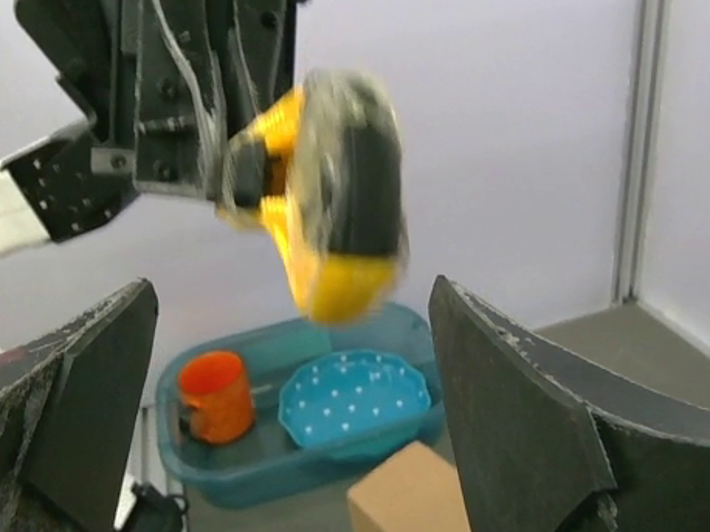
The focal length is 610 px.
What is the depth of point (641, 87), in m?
0.837
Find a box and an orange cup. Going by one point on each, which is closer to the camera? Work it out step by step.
Box: at (406, 507), depth ~ 36.5 cm
Orange cup: at (213, 383), depth ~ 80.3 cm
Depths: 36.5 < 80.3
Answer: box
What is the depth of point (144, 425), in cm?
83.5
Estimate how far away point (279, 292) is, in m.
0.857
